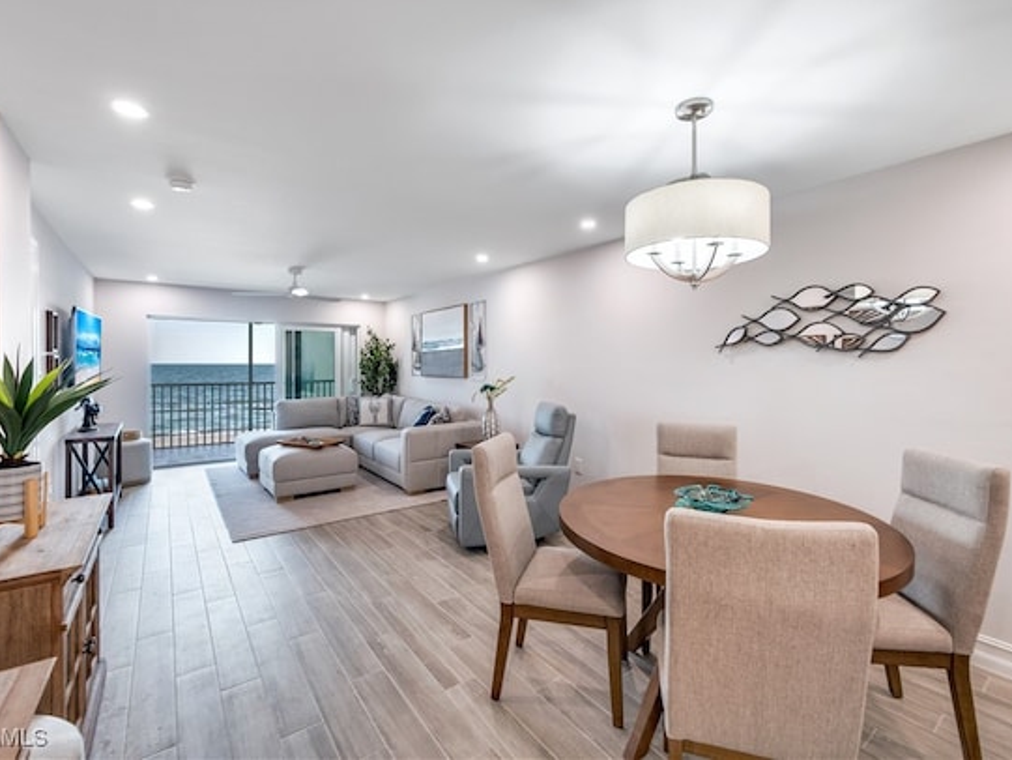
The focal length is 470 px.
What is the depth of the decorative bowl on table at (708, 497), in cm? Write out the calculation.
Opposite edges: (674, 493), (752, 501)
Actual span ≈ 33.6 cm
Span in the image = sqrt((752 - 674)^2 + (501 - 493)^2) = 78 px
Depth = focal length * actual span / span in the image = 470 * 33.6 / 78 = 202.5 cm
